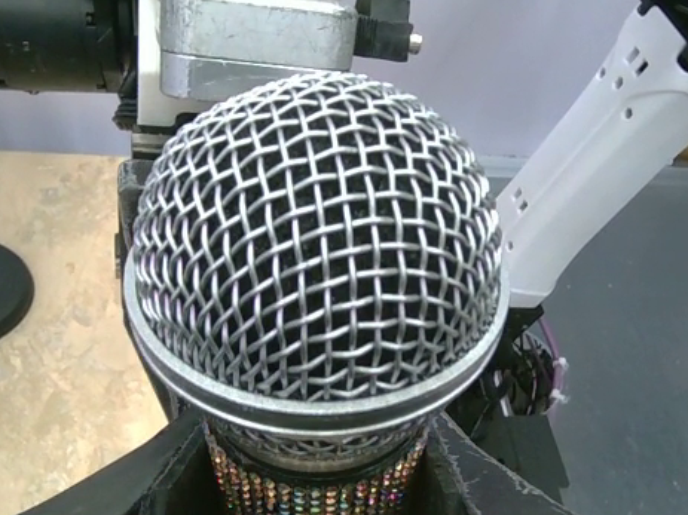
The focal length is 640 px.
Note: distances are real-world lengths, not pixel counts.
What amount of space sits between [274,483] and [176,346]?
29 mm

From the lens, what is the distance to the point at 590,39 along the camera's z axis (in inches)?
26.20

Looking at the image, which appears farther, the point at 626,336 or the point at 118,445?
the point at 626,336

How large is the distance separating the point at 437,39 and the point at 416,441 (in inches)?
23.91

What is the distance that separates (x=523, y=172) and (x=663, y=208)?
46.1 cm

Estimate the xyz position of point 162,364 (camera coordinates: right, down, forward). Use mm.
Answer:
(-22, 13, 76)

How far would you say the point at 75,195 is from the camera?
0.631 m

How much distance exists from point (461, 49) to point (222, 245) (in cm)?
63.8

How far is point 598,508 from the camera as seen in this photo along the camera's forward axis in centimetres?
50.5

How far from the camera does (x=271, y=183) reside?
73mm

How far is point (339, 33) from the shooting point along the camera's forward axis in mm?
142

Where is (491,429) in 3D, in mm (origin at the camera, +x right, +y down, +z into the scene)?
(124, 146, 529)

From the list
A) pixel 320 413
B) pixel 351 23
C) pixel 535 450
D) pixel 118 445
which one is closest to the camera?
pixel 320 413

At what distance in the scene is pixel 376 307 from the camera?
7.2 cm

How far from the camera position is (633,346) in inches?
24.61

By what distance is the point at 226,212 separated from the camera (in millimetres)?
74

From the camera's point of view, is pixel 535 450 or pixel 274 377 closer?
pixel 274 377

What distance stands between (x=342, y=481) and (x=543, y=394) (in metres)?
0.511

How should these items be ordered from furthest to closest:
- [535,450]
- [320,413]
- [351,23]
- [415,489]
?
[535,450] → [351,23] → [415,489] → [320,413]

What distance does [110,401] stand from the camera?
499mm

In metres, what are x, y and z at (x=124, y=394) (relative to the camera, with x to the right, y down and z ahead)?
(-0.176, 0.110, 0.506)

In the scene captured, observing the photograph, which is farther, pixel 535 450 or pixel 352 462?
pixel 535 450
